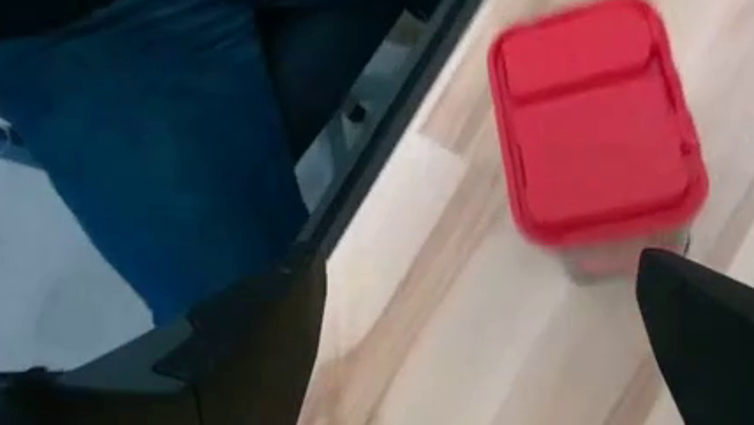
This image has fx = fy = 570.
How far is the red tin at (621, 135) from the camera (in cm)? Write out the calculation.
Actual size ≈ 4.7 cm
Endpoints: (504, 169), (692, 116)
Apparent size = √((692 - 504)² + (169 - 116)²) = 195 px
Depth = focal length · actual size / apparent size = 570 · 4.7 / 195 = 13.7 cm
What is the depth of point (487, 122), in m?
0.24
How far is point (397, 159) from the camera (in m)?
0.26
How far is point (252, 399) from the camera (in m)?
0.07
